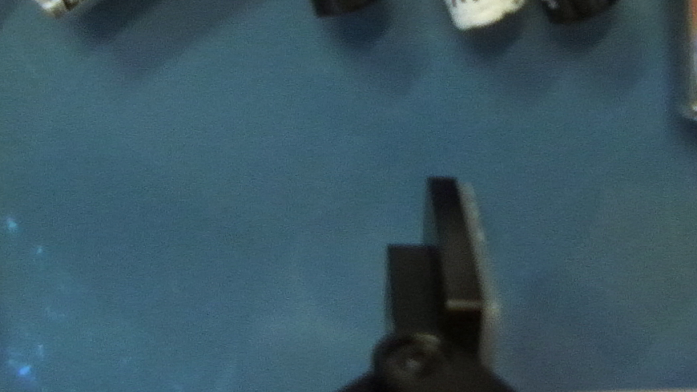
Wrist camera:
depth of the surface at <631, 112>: 0.172 meters
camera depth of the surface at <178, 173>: 0.182 meters
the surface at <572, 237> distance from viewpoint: 0.184 meters
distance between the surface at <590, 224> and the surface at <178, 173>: 0.089 meters
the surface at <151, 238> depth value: 0.189 meters
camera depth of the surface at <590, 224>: 0.183 meters
